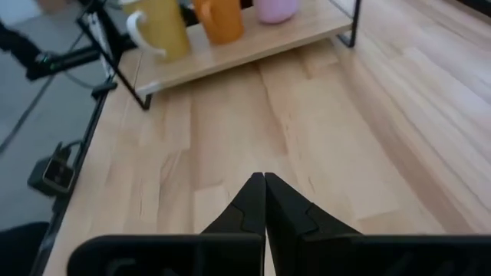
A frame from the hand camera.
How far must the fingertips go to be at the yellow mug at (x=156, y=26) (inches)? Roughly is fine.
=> roughly 16 in
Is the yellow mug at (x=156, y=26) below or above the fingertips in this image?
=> The yellow mug at (x=156, y=26) appears above the fingertips in the image.
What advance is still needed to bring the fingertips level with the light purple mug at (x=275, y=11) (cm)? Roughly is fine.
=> About 40 cm.
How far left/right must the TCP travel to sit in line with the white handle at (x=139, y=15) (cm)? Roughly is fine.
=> 18 cm left, approximately.
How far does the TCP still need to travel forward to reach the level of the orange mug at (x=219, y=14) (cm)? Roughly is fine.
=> The orange mug at (x=219, y=14) is 37 cm ahead.
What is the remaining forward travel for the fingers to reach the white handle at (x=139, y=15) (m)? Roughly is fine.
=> 0.34 m in the pointing direction.
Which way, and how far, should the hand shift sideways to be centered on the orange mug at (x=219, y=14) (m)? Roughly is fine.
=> Probably 0.05 m left.
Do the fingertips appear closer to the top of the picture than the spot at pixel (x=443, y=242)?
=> Yes.
